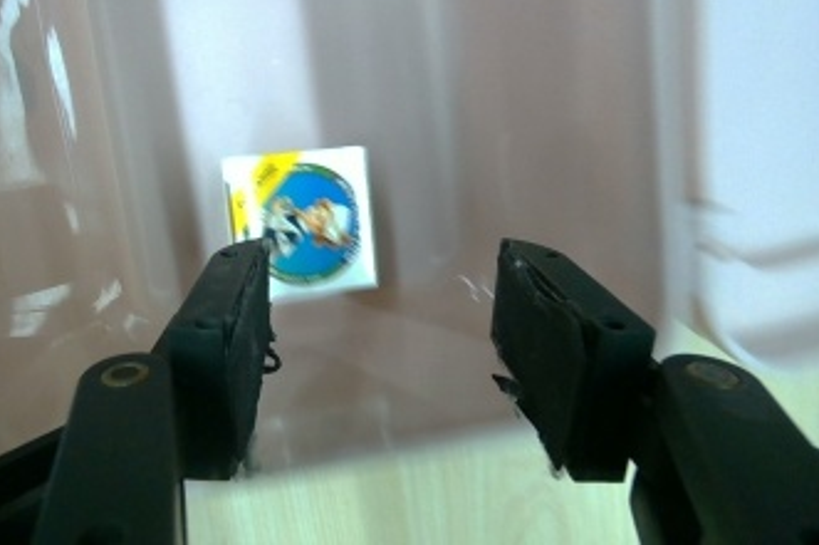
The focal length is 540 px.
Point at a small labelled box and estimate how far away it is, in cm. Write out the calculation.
Position in the image: (298, 191)
Endpoints: (293, 151), (307, 296)
Size in pixels = √((307 − 293)² + (296 − 151)²) = 146 px
Physical size ≈ 5.9 cm
Depth = focal length × physical size ÷ size in pixels = 540 × 5.9 ÷ 146 = 21.8 cm
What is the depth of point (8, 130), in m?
0.216
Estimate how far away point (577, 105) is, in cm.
23.7
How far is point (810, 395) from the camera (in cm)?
27.3
